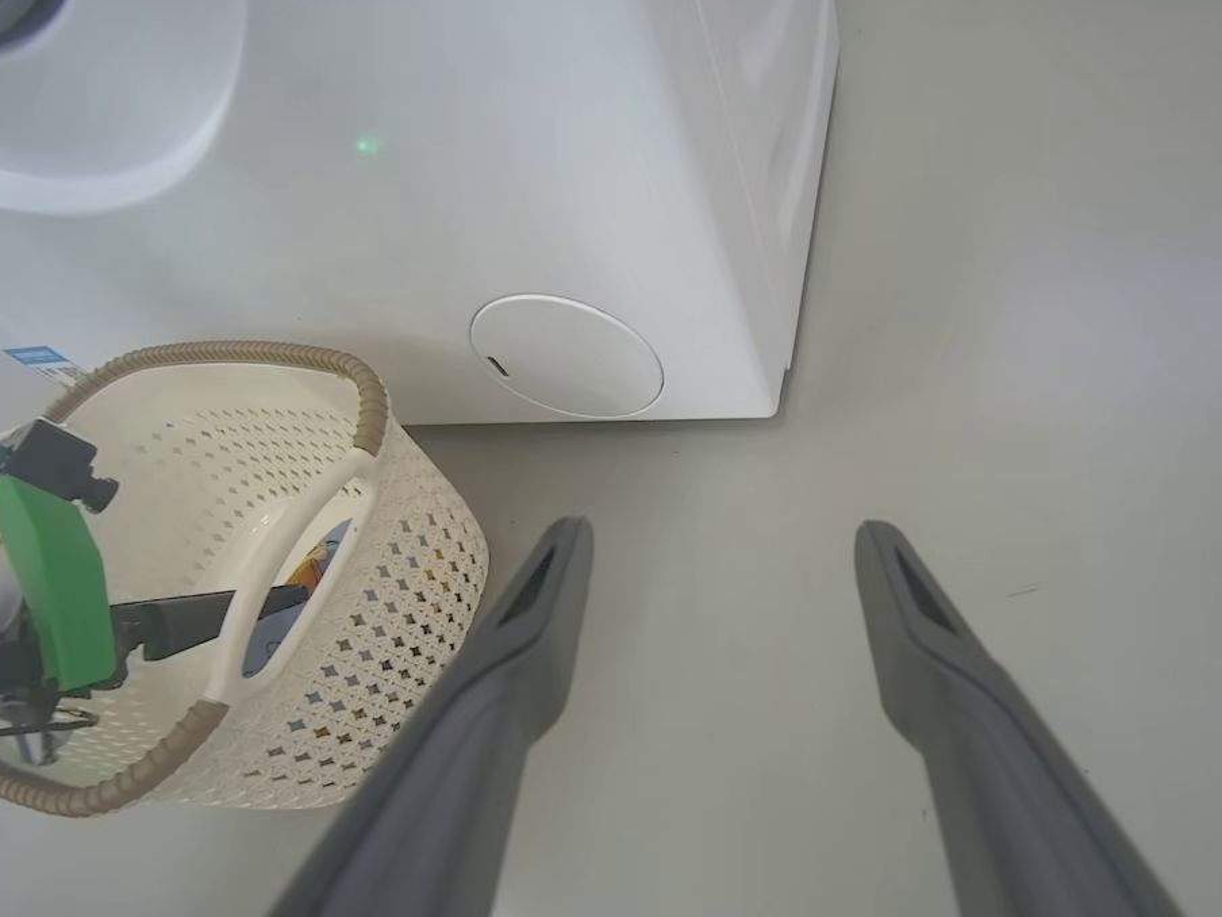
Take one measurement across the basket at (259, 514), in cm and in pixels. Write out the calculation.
Physical span: about 21.8 cm
Opposite edges: (166, 799), (314, 350)
Span in the image = sqrt((314 - 166)^2 + (799 - 350)^2) = 473 px
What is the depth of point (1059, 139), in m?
0.471
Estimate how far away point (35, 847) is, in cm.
42.1
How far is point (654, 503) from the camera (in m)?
0.406
